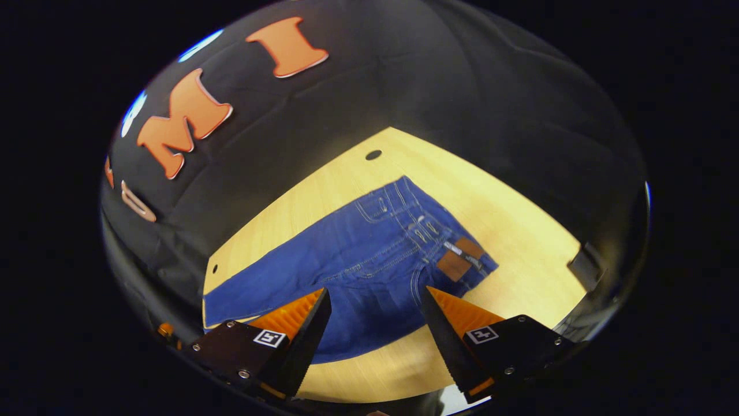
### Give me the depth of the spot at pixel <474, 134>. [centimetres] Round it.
60 centimetres

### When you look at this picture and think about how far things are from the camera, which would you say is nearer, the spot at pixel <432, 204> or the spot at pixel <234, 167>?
The spot at pixel <432, 204>

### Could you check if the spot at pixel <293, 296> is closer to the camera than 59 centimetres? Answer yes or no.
Yes

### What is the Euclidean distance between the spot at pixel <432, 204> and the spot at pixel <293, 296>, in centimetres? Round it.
34 centimetres

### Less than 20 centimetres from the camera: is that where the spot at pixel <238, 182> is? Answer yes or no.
No

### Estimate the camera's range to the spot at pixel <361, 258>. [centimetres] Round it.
30 centimetres

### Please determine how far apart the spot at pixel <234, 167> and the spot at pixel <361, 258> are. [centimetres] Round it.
52 centimetres

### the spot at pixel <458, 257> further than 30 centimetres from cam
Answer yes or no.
No

